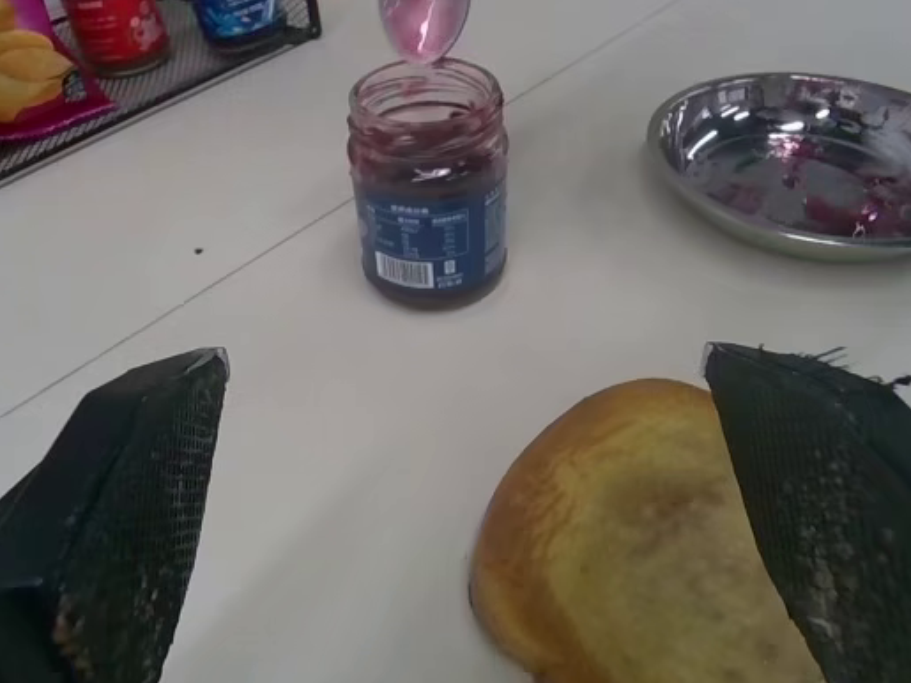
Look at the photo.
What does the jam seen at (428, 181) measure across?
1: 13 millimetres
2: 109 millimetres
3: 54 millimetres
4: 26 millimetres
3: 54 millimetres
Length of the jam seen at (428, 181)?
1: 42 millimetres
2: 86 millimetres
2: 86 millimetres
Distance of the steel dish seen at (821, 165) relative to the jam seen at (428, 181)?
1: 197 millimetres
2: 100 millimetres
1: 197 millimetres
